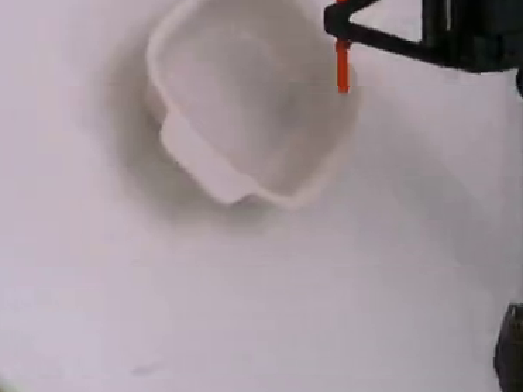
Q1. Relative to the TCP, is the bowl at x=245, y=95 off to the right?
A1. Yep.

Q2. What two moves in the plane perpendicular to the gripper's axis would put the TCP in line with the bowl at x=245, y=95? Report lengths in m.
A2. Right: 0.012 m, then down: 0.081 m.

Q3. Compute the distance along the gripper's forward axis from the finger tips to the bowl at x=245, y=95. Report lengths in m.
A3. Approx. 0.314 m.

